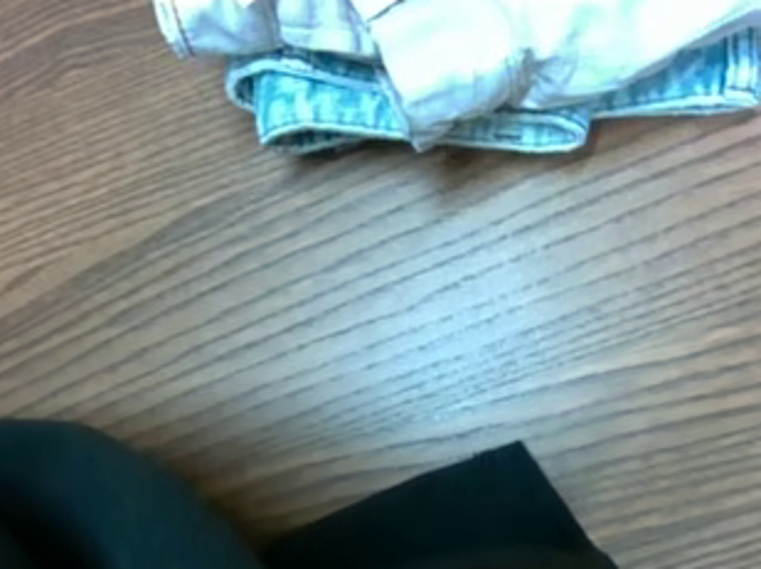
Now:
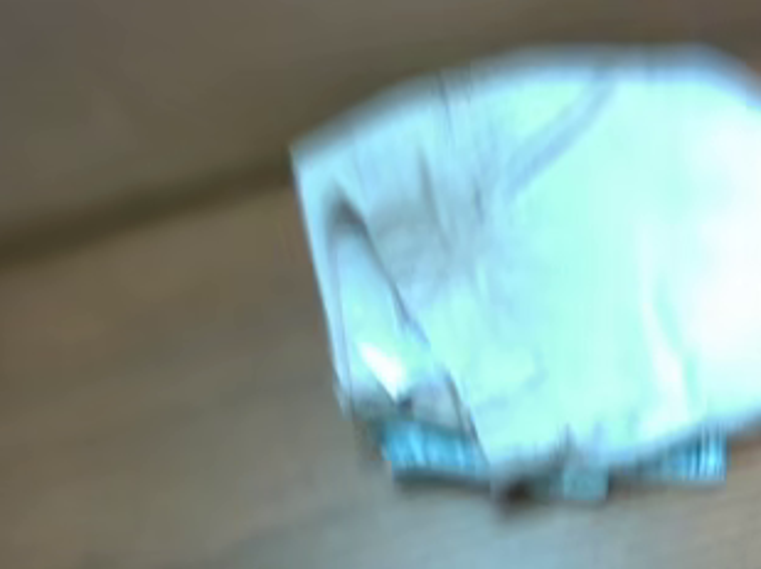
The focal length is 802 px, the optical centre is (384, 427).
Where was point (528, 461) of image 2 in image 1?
[466, 96]
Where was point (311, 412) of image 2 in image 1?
[152, 70]
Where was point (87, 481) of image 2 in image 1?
out of view
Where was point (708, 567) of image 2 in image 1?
[730, 235]
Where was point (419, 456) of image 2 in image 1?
[305, 111]
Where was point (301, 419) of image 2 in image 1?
[140, 83]
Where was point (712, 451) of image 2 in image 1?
[745, 58]
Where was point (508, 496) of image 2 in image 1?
[443, 160]
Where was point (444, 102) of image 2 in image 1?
out of view
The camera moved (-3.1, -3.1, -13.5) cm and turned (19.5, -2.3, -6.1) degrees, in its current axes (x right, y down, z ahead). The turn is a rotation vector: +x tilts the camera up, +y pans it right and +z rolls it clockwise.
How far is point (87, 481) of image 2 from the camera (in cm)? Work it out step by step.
Match in image 1: out of view, so can't triangulate
Estimated depth ~ 55.2 cm
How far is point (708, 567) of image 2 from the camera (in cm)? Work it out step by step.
Match in image 1: (730, 235)
Lens distortion: small
Corrected for the turn = (730, 235) rotated by (-19.5, 2.3, 6.1) degrees = (768, 550)
Disparity in x = 768 - 708 = 60 px
Pixels from centre = 768 - 384 = 384 px
Depth = (focal length * move right - pixels from centre * move ahead) / disparity = (802 * (-3.1) - 384 * (-13.5)) / 60 = (-2486.2 - (-5184)) / 60 = 2697.8 / 60 = 45.0 cm
